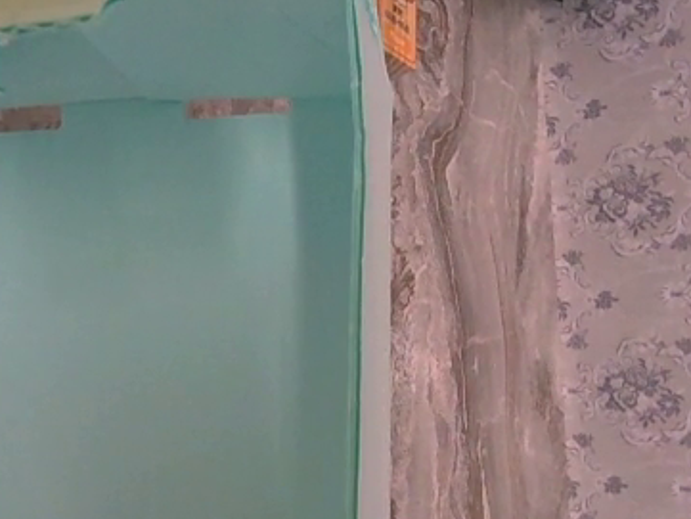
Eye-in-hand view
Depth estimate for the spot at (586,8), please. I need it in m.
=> 0.465
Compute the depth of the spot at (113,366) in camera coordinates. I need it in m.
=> 0.138
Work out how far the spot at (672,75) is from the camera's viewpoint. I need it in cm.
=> 43.7
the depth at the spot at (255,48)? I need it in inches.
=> 4.6
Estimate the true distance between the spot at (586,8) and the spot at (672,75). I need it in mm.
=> 68
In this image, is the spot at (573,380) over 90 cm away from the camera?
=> nope
